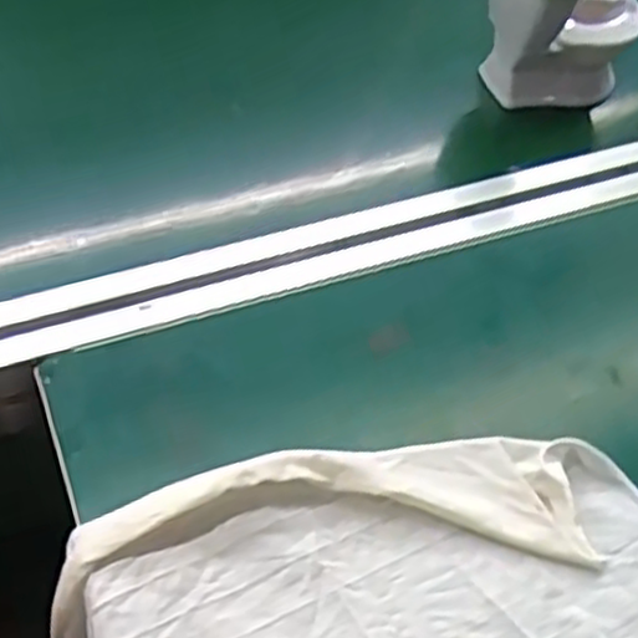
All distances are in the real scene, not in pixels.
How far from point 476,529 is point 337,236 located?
0.179 m

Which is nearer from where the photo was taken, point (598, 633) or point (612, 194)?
point (598, 633)

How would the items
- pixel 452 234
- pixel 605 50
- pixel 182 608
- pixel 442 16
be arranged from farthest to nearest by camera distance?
pixel 442 16 > pixel 605 50 > pixel 452 234 > pixel 182 608

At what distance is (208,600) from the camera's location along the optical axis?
359mm

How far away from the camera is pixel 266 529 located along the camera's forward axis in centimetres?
37.6

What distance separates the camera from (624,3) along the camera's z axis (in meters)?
0.557

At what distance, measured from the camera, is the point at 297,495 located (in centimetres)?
38.1

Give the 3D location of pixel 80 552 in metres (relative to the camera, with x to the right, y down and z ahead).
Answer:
(-0.101, 0.099, 0.365)

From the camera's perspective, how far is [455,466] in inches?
15.83

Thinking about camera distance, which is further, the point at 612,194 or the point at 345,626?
the point at 612,194

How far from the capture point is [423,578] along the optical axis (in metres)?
0.374

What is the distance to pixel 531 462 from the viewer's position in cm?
40.3

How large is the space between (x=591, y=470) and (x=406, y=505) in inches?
3.60

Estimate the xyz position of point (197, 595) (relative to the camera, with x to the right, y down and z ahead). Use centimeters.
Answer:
(-5.1, 11.4, 35.9)

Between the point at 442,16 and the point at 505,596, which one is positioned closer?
the point at 505,596

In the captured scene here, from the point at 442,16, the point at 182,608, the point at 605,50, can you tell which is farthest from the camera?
the point at 442,16

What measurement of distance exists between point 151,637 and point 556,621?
0.547 feet

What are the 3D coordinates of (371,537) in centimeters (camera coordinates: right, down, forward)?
(2.3, 9.6, 38.2)

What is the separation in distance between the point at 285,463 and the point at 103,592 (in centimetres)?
9.2

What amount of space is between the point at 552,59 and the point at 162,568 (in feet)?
1.256

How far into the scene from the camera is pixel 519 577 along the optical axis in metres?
0.376

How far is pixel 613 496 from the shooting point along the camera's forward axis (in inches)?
15.98

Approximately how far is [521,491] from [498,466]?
0.051ft
